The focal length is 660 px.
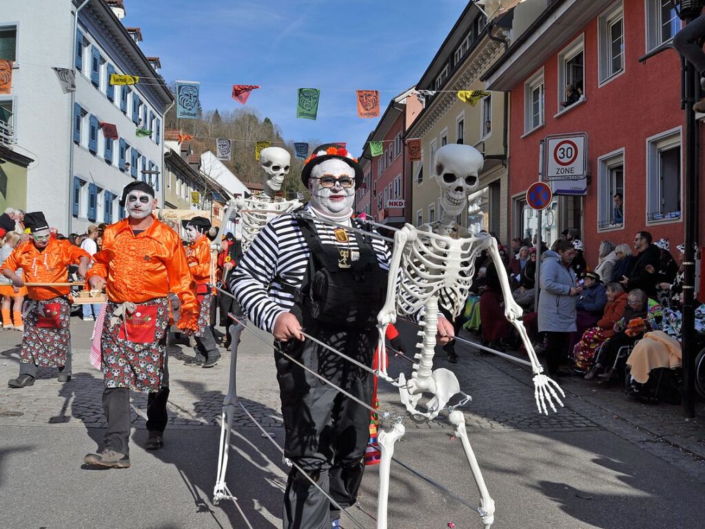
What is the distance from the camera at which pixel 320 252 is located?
3.06 metres

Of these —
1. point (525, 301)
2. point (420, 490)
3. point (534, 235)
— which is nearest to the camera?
point (420, 490)

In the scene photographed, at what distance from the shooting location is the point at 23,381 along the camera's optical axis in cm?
753

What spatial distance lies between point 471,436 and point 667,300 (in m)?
4.01

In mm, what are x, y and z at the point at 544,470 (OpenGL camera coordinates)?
(1434, -1536, -4906)

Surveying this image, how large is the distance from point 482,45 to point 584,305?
47.6 ft

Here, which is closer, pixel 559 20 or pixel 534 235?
pixel 559 20

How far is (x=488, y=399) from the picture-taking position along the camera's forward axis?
750 centimetres

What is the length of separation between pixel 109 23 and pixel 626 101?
23.7 metres

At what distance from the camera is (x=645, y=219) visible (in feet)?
40.3

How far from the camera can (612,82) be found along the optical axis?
1368cm

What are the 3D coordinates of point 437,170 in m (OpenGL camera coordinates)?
(0.41, 0.45, -3.15)

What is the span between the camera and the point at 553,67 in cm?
1666

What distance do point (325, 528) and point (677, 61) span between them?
35.7 feet

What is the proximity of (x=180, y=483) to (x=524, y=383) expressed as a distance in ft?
17.5

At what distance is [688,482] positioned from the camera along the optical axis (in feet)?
15.4

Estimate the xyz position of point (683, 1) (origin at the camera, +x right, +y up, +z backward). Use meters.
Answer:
(3.30, 2.62, -6.55)

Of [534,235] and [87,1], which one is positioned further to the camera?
[87,1]

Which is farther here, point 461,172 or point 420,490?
point 420,490

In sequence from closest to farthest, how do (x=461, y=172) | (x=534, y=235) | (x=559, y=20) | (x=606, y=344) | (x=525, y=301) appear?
(x=461, y=172) → (x=606, y=344) → (x=525, y=301) → (x=559, y=20) → (x=534, y=235)

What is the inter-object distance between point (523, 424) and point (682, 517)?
2.36m

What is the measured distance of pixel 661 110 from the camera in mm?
11844

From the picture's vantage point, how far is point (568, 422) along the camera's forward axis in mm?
6445
